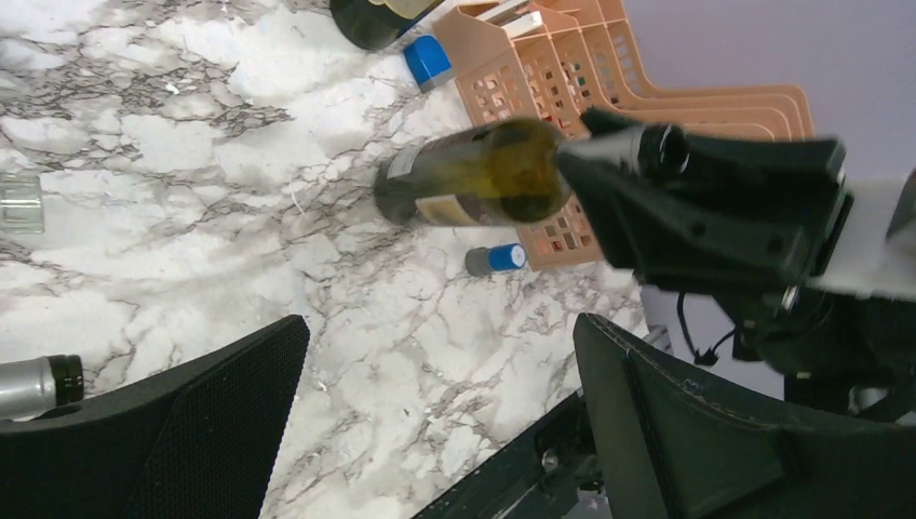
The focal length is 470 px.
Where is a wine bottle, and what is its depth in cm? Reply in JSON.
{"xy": [479, 177], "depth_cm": 30.5}
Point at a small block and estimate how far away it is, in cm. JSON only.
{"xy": [425, 54], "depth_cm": 49.1}
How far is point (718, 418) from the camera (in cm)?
7.0
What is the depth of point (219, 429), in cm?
9.5
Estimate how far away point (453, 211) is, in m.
0.340
